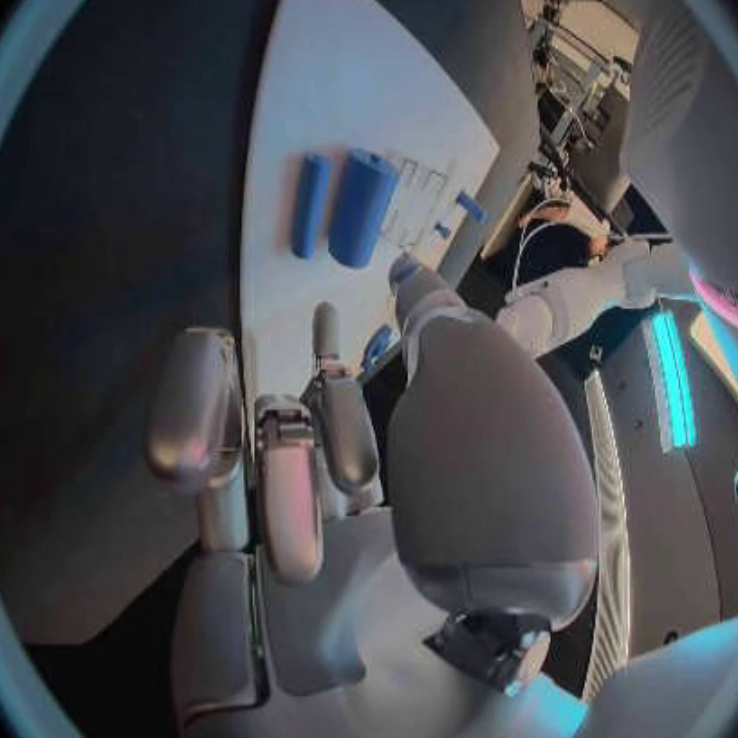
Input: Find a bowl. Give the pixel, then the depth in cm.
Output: can't see any bowl
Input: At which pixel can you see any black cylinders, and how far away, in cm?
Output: not visible
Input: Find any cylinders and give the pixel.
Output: (x=365, y=206)
